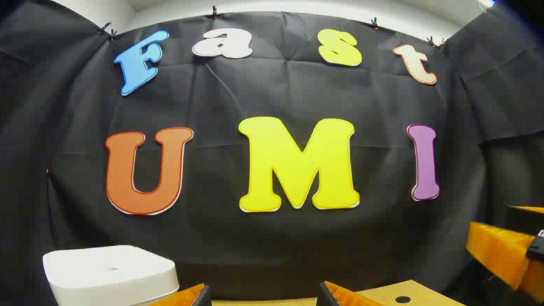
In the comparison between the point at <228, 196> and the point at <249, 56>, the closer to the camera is the point at <228, 196>.
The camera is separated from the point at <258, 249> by 54.7 cm.
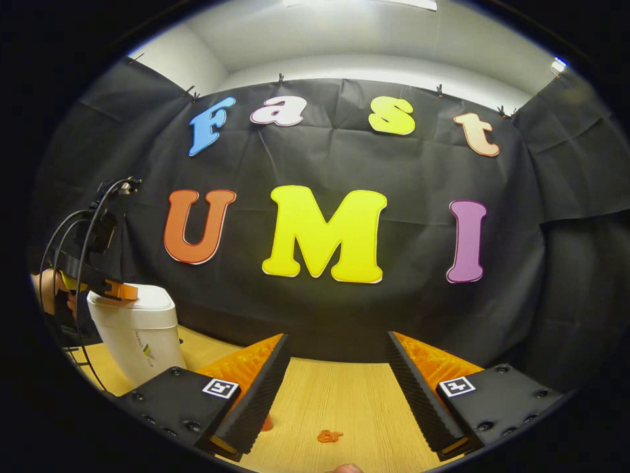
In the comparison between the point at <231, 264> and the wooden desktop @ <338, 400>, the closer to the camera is the wooden desktop @ <338, 400>.
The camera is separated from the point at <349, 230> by 60.8 cm.
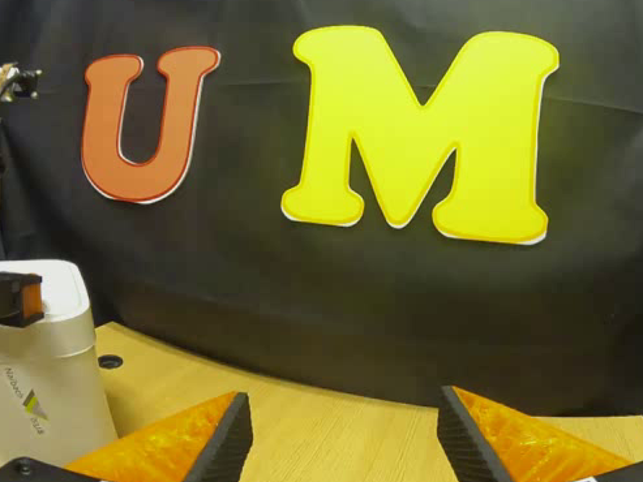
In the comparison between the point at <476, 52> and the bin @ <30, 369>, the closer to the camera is the bin @ <30, 369>.
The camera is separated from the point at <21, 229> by 94.1 cm.
